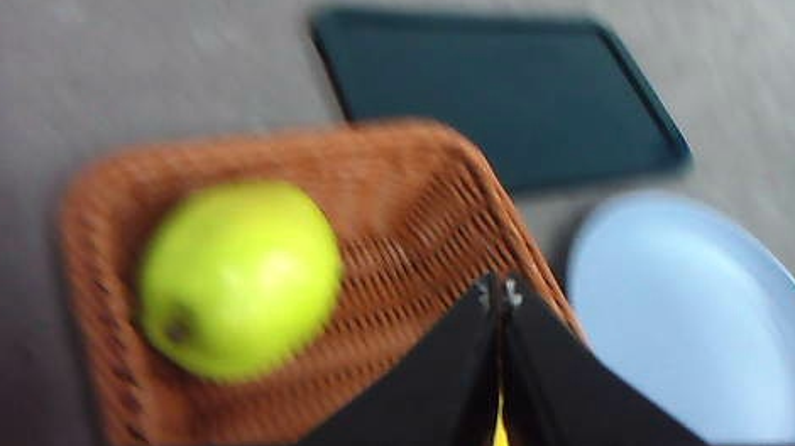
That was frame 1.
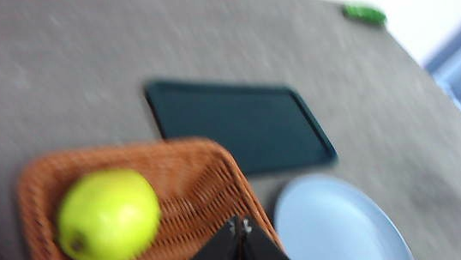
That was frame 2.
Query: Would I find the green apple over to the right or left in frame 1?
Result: Left.
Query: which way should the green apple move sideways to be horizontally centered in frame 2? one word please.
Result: Right.
